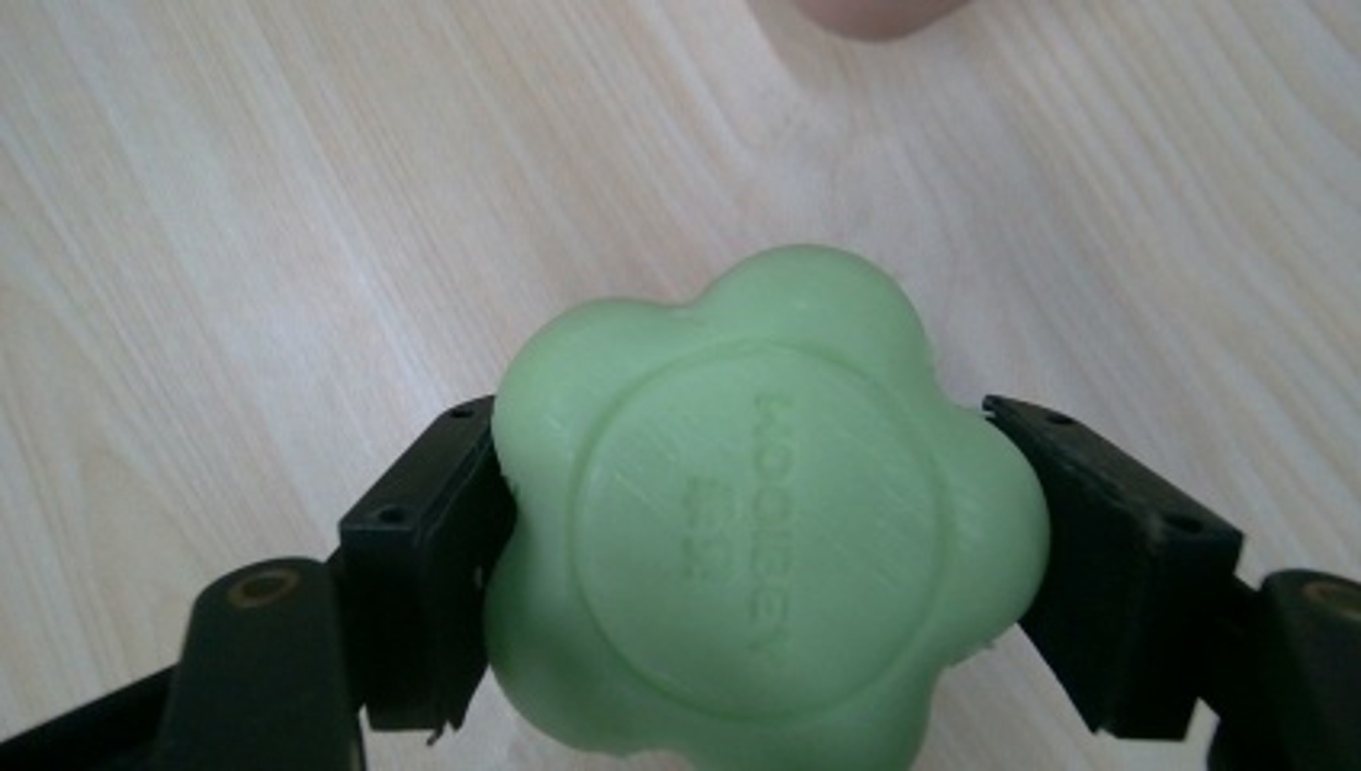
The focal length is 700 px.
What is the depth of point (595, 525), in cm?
6.9
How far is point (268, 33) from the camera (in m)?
0.16
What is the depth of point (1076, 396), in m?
0.15
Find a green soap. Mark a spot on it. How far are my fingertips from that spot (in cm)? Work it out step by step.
Where the fingertips would meet: at (734, 438), depth ≈ 11.2 cm
Green soap: at (778, 547), depth ≈ 6.8 cm
Ahead = object depth − fingertip depth = 6.8 − 11.2 = -4.4 cm
Right of the fingertips ≈ 0.1 cm
Down from the fingertips ≈ 0.7 cm
Total distance = √(ahead² + right² + down²) = √((-4.4)² + 0.1² + 0.7²) = 4.5 cm
